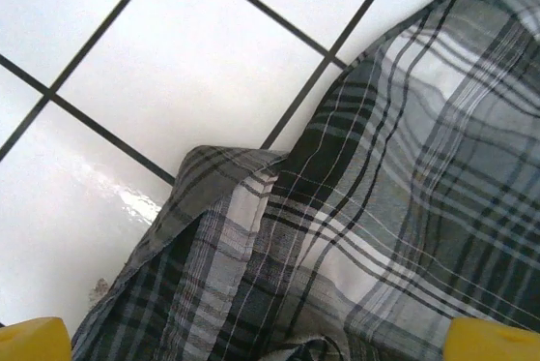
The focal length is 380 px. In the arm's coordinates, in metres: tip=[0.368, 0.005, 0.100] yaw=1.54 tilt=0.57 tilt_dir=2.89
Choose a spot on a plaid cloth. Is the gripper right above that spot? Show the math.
Plaid cloth: at (292, 291)
Spot straight below the gripper: (232, 293)
Gap right in the picture ≈ 0.026 m
Gap up in the picture ≈ 0.000 m
Picture right, in the arm's axes = (cos(yaw), sin(yaw)) = (cos(1.54), sin(1.54)) = (0.031, 1.000)
Picture up, in the arm's axes = (-sin(yaw), cos(yaw)) = (-1.000, 0.031)
Move = gap right × picture right + gap up × picture up = 0.026 × (0.031, 1.000) + 0.000 × (-1.000, 0.031) = (0.001, 0.026) m
Target = tip + move = (0.368, 0.005) + (0.001, 0.026) = (0.369, 0.031) m
Length of the move = √(0.001² + 0.026²) = 0.026 m
Lined up (within 0.02 m)? 0.026 ≥ 0.02, so no
